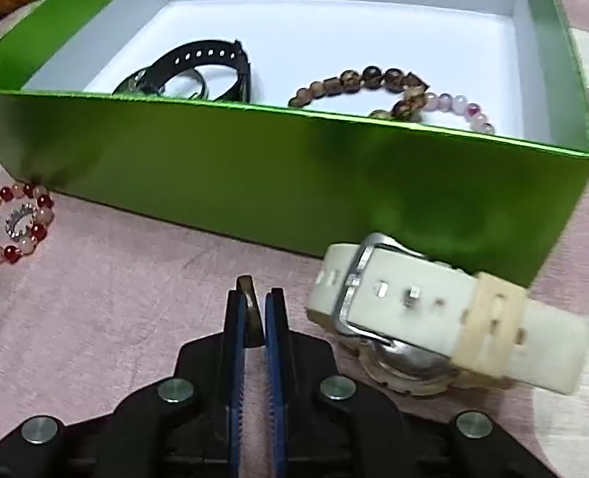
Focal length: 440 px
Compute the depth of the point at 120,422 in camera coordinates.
68 mm
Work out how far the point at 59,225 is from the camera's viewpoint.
200 mm
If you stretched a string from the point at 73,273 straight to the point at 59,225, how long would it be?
34 mm
